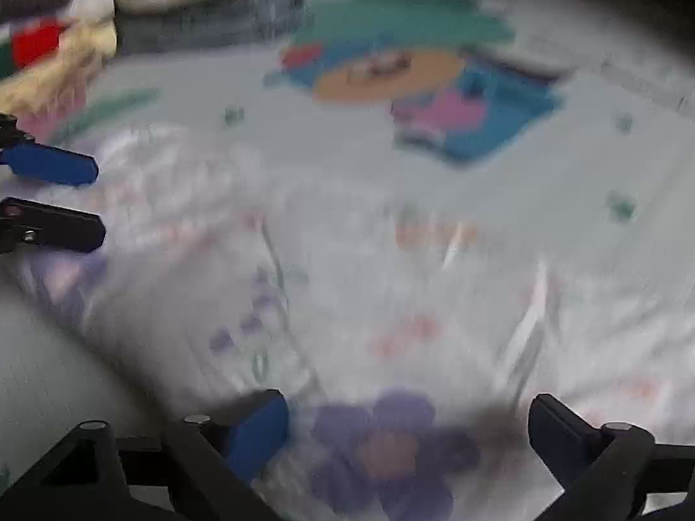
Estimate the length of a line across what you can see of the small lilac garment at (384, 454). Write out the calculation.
True size ≈ 4.5 cm
Opposite edges: (316, 440), (462, 471)
Apparent size = sqrt((462 - 316)^2 + (471 - 440)^2) = 149 px
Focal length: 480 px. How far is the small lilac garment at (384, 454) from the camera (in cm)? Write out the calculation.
Depth = focal length * true size / apparent size = 480 * 4.5 / 149 = 14.5 cm
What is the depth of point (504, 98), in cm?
38.7
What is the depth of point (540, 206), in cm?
28.5
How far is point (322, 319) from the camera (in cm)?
17.4
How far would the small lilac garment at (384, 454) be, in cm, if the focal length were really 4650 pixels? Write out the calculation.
Depth = focal length * true size / apparent size = 4650 * 4.5 / 149 = 140.4 cm
